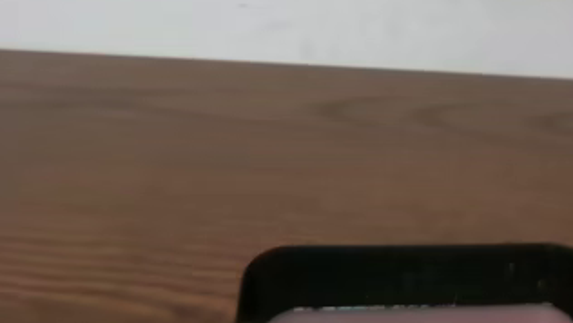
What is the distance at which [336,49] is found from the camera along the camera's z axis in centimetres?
60.0

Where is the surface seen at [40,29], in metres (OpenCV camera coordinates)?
(-0.246, -0.134, 0.635)

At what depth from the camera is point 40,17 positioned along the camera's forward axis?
62.8 centimetres

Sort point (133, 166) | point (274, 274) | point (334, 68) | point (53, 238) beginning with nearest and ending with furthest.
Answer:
point (274, 274), point (53, 238), point (133, 166), point (334, 68)

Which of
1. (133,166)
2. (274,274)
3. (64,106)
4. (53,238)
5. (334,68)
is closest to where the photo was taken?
(274,274)

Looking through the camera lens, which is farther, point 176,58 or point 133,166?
point 176,58

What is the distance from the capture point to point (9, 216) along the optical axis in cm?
41.3

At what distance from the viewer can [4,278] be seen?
0.36 metres

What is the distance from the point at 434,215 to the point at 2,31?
19.29 inches

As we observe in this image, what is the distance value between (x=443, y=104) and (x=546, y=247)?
0.26 metres

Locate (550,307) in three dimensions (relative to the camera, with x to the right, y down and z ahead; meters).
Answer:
(0.149, 0.083, 0.316)

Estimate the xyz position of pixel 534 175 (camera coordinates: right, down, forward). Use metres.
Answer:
(0.191, 0.011, 0.433)

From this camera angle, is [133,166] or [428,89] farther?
[428,89]

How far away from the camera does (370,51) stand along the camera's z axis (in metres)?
0.60

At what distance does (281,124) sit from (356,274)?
0.22 meters

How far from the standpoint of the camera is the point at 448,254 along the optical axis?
31.2 cm

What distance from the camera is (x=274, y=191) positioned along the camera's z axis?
1.400 feet

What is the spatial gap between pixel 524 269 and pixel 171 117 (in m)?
0.33

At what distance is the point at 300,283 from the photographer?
1.046ft

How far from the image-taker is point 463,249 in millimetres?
312

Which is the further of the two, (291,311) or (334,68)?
(334,68)

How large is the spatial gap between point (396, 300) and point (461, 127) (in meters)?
0.23

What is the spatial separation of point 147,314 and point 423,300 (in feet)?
0.49
